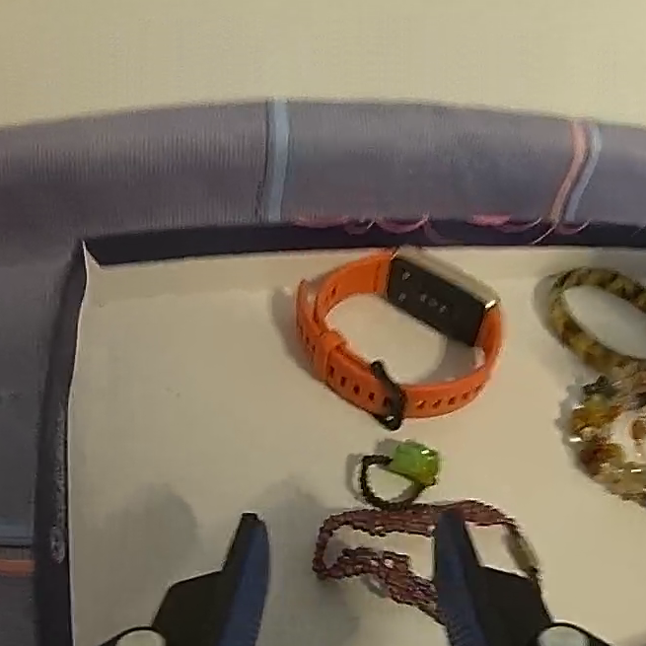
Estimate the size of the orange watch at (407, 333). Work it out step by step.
Real span: about 6.8 cm
Opposite edges: (309, 363), (499, 306)
Span in the image = sqrt((499 - 309)^2 + (363 - 306)^2) = 198 px
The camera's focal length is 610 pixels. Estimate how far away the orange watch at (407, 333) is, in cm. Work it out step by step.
Distance from the camera = focal length * real span / span in the image = 610 * 6.8 / 198 = 20.9 cm
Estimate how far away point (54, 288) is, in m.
0.213
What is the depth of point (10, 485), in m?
0.159
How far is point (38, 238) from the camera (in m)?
0.243
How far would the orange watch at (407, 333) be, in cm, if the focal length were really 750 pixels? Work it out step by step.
Distance from the camera = focal length * real span / span in the image = 750 * 6.8 / 198 = 25.8 cm
